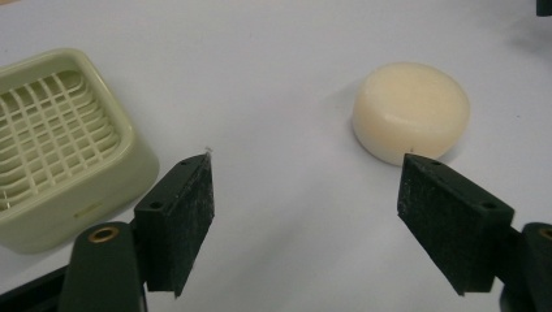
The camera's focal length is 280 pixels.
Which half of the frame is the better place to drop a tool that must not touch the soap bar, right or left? Left
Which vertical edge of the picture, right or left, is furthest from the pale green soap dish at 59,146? Right
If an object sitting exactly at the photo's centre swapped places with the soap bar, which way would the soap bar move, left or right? Left
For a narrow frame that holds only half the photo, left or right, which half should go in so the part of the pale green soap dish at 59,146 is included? Left
